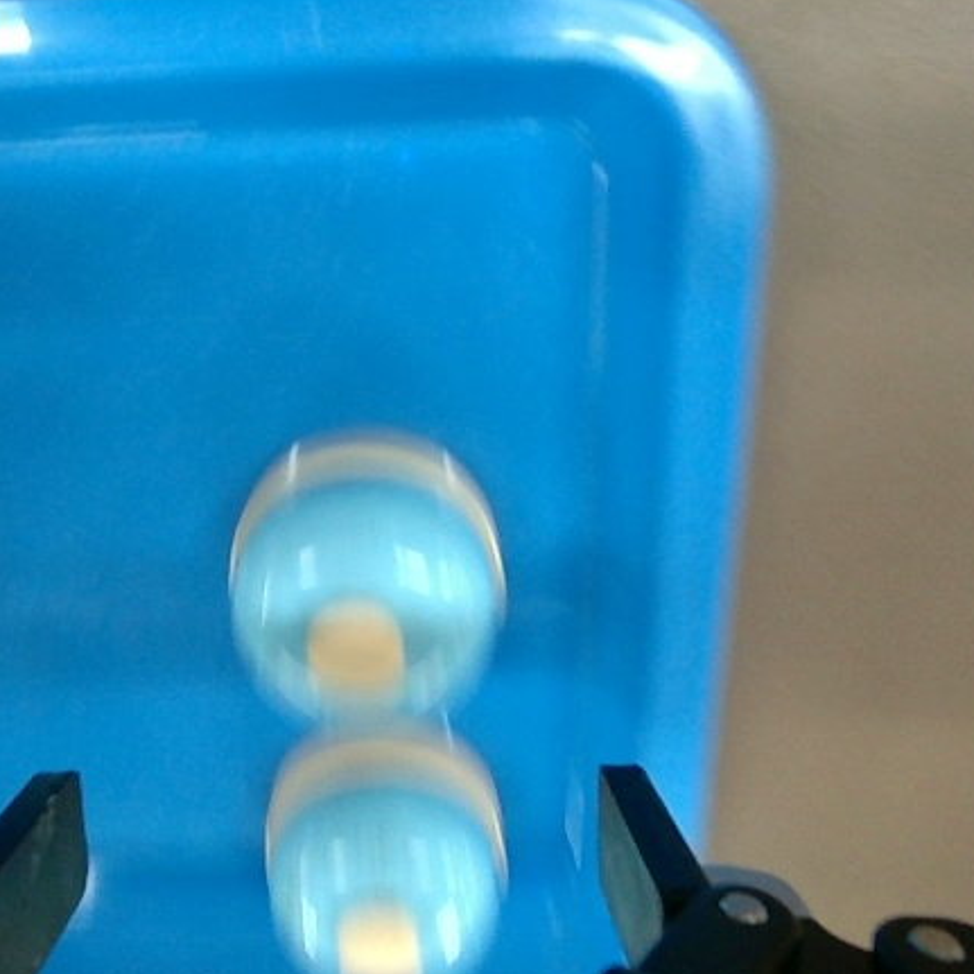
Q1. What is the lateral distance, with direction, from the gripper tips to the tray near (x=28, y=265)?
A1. Left 71 mm.

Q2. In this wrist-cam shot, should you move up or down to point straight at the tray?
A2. Up.

